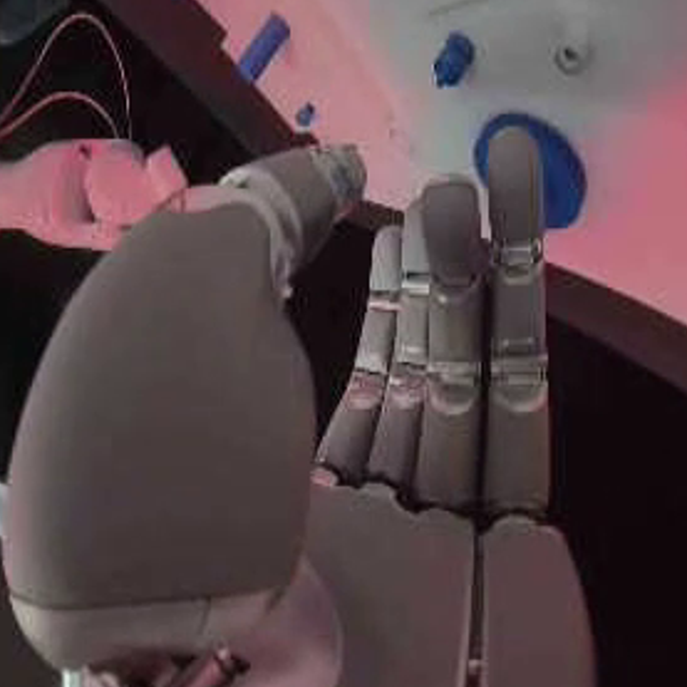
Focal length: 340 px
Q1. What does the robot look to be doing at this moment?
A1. It seems to be reaching toward small parts on the table, possibly to pick one up.

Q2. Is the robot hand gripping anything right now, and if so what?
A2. Nothing clearly gripped

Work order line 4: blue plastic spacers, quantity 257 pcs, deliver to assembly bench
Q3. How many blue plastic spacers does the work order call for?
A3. 257 pcs

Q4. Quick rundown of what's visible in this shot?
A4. A grey jointed robot hand, a round blue disc, a few smaller blue parts, a small grey ring-like piece, a pale table, and part of another hand-like object with thin wires at left.

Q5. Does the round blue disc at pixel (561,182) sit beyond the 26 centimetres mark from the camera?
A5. no

